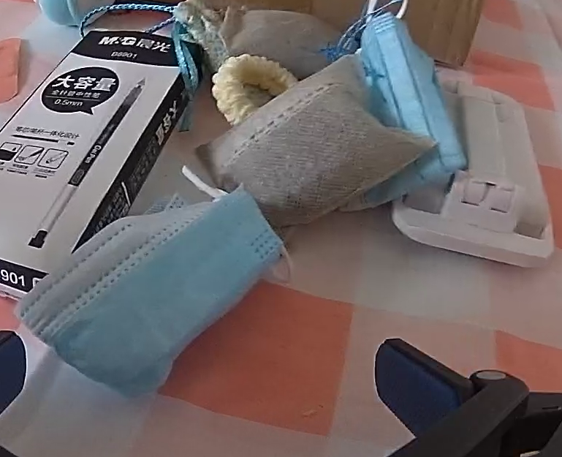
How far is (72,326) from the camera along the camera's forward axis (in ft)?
0.457

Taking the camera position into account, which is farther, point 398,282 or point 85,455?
point 398,282

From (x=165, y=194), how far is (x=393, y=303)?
10.2 cm

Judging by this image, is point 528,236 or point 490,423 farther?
point 528,236

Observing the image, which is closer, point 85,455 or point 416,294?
point 85,455

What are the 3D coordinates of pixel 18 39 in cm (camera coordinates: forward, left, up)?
(28.9, 15.7, 11.6)

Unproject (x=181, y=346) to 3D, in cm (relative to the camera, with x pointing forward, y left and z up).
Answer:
(15.6, 2.9, -3.5)

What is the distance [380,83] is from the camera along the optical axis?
0.732 feet

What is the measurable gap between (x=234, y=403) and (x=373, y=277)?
7.4cm

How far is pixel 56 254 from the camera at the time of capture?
0.555 ft

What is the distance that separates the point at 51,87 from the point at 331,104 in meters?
0.129

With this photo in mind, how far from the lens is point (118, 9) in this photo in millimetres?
317

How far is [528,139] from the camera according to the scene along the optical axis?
0.253 meters

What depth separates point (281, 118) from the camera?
8.29 inches

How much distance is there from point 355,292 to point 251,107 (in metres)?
0.092

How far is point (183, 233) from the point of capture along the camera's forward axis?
0.158 m

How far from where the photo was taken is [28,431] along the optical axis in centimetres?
14.5
